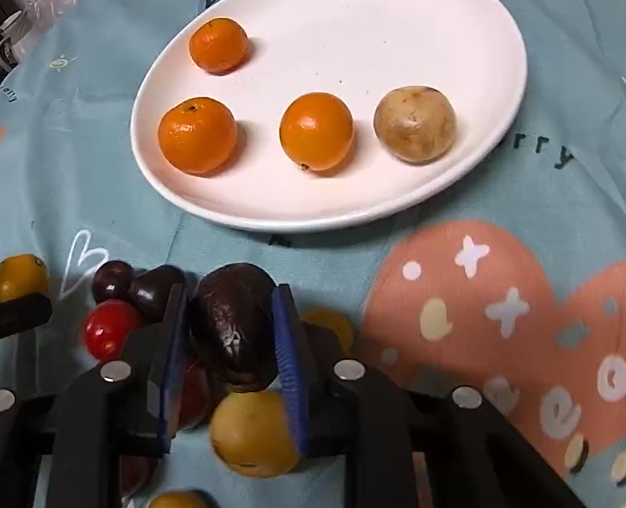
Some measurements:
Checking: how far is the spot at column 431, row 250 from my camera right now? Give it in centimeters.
It's 17.5 centimeters away.
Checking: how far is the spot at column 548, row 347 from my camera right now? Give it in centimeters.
It's 13.8 centimeters away.
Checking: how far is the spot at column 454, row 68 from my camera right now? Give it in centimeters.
It's 20.8 centimeters away.
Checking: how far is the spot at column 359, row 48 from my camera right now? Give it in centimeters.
It's 24.0 centimeters away.
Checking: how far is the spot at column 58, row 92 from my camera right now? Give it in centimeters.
It's 33.9 centimeters away.
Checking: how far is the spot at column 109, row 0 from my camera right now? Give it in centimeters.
It's 43.1 centimeters away.
